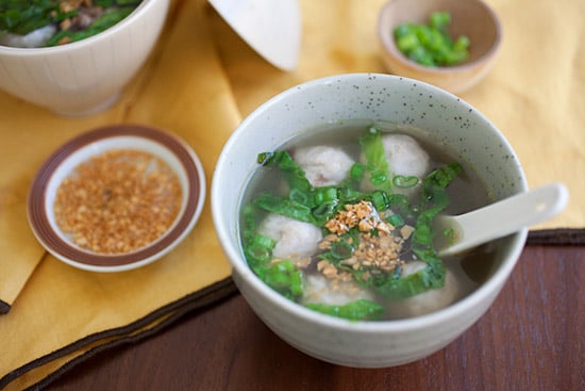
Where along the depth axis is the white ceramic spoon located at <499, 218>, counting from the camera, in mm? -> About 450 mm.
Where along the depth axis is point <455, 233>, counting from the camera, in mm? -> About 486 mm.
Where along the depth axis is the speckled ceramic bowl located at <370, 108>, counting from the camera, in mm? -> About 522 mm.
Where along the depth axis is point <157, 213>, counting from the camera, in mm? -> About 586 mm.
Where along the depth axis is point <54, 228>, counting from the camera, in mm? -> About 572 mm.
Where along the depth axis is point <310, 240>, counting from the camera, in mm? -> About 495 mm.
